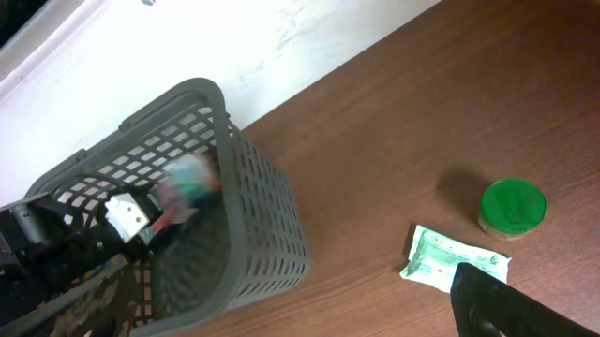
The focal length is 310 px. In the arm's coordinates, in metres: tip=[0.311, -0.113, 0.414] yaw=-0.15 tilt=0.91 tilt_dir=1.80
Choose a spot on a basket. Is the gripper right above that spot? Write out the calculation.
Basket: pixel (238, 260)
Where the gripper would land: (420, 290)
Offset right in the picture ~ -0.133 m
Offset up in the picture ~ 0.023 m
Picture right, in the arm's axes = (cos(yaw), sin(yaw)) = (cos(-0.15), sin(-0.15)) = (0.989, -0.149)
Picture up, in the arm's axes = (-sin(yaw), cos(yaw)) = (0.149, 0.989)
Move = offset right * picture right + offset up * picture up = -0.133 * (0.989, -0.149) + 0.023 * (0.149, 0.989) = (-0.128, 0.043) m
Target = tip + move = (0.311, -0.113) + (-0.128, 0.043) = (0.183, -0.070) m
Distance to move = sqrt((-0.128)**2 + 0.043**2) = 0.135 m
Lined up (within 0.02 m)? 0.135 >= 0.02, so no
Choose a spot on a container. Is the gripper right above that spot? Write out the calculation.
Container: pixel (513, 201)
Where the gripper would land: (420, 290)
Offset right in the picture ~ 0.128 m
Offset up in the picture ~ 0.099 m
Picture right, in the arm's axes = (cos(yaw), sin(yaw)) = (cos(-0.15), sin(-0.15)) = (0.989, -0.149)
Picture up, in the arm's axes = (-sin(yaw), cos(yaw)) = (0.149, 0.989)
Move = offset right * picture right + offset up * picture up = 0.128 * (0.989, -0.149) + 0.099 * (0.149, 0.989) = (0.141, 0.079) m
Target = tip + move = (0.311, -0.113) + (0.141, 0.079) = (0.452, -0.034) m
Distance to move = sqrt(0.141**2 + 0.079**2) = 0.162 m
Lined up (within 0.02 m)? 0.162 >= 0.02, so no
